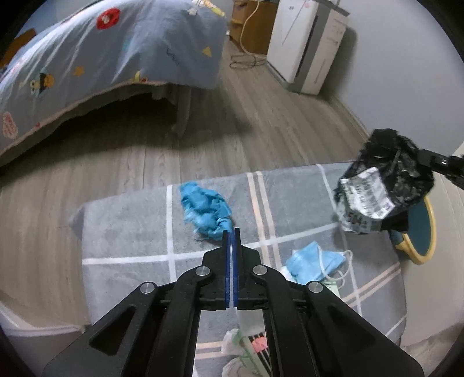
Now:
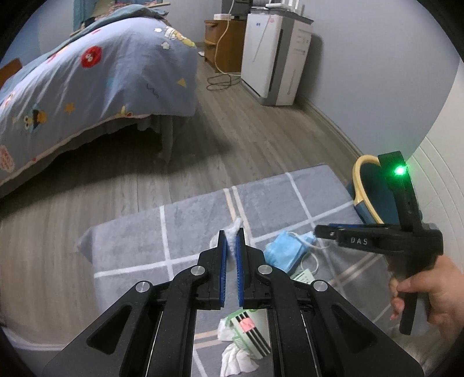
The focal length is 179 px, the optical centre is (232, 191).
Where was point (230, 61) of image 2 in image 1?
[257, 42]
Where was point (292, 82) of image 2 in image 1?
[321, 72]
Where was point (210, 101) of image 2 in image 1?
[232, 78]
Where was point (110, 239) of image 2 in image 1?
[103, 221]
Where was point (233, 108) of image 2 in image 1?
[256, 88]
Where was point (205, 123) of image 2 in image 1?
[225, 100]
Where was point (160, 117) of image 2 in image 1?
[177, 88]
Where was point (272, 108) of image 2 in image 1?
[296, 94]
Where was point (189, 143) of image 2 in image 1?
[206, 119]
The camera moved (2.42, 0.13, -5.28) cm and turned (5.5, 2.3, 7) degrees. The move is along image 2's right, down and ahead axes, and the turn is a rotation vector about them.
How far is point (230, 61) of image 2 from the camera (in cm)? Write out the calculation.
Same point in image 1: (257, 42)
Lens distortion: too large to triangulate
Depth ≈ 120.2 cm
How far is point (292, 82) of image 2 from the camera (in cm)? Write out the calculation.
Same point in image 1: (321, 72)
Lens distortion: too large to triangulate
Depth ≈ 86.7 cm
